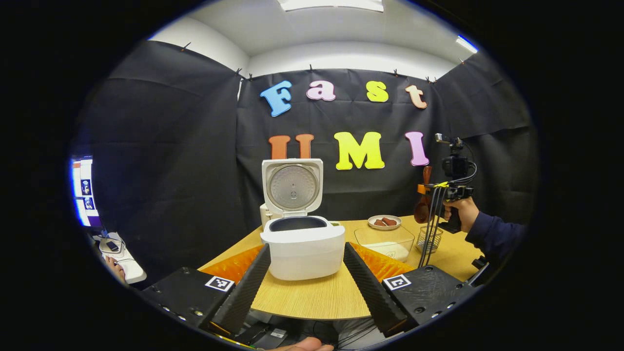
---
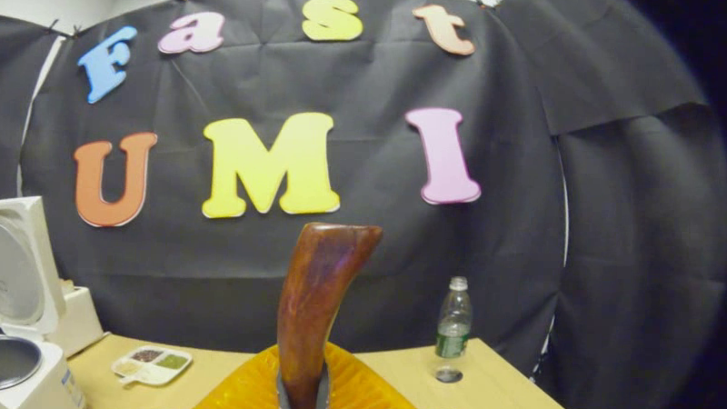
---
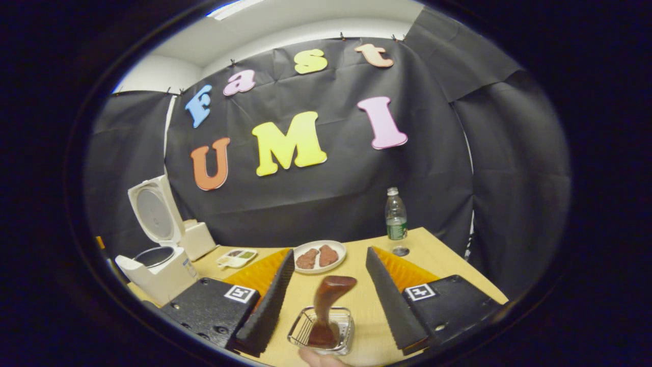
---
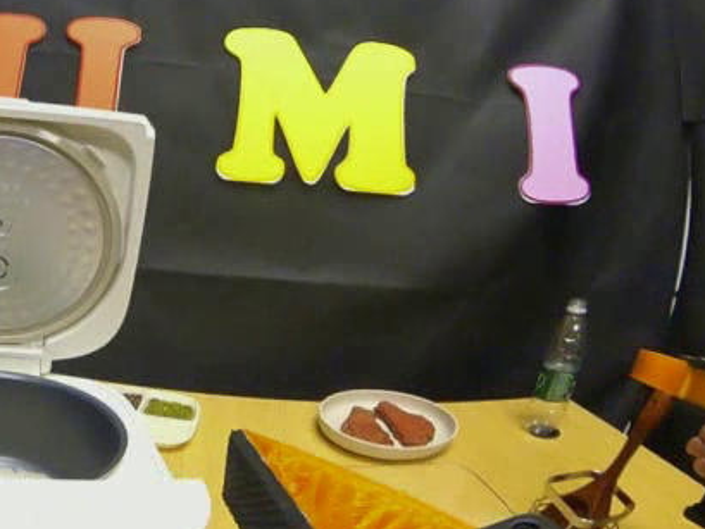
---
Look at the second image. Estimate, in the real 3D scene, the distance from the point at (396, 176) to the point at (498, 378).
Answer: Roughly 57.4 centimeters in a straight line.
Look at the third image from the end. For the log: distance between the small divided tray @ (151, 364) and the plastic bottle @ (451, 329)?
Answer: Around 60.1 centimeters, point to point.
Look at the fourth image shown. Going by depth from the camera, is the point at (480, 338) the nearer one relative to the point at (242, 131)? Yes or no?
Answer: no
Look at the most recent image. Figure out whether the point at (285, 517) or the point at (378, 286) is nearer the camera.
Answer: The point at (285, 517), it seems.
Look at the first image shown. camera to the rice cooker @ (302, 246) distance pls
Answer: It's 32.1 centimeters away.
